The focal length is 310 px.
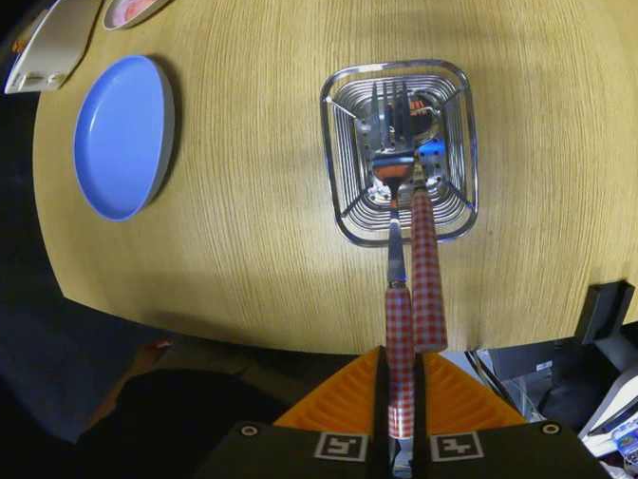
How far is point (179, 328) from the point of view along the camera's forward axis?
39.2cm

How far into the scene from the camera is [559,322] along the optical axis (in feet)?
0.791

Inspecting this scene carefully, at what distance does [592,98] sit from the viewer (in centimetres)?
15.9

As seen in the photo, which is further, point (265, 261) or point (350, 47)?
point (265, 261)

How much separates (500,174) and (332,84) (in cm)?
16.1

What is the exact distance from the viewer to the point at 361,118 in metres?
0.224

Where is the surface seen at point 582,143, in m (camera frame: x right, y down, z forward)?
(0.212, -0.093, 0.177)

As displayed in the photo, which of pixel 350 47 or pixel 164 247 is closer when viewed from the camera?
pixel 350 47

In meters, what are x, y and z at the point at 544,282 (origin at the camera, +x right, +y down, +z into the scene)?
(0.205, 0.050, 0.231)

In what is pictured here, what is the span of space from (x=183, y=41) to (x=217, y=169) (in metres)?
0.180

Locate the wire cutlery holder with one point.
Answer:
[435,175]

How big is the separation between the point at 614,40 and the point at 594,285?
28.9 cm

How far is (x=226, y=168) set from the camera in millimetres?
279

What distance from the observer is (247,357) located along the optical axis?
1.148 ft

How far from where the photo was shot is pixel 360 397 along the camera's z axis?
9.5cm

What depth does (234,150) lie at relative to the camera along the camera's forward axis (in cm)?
27.1

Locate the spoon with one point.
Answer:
[396,253]

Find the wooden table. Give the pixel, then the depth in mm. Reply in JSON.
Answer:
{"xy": [594, 158], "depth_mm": 177}

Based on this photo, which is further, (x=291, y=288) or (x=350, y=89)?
(x=291, y=288)

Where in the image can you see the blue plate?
(121, 136)

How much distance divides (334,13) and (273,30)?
58mm
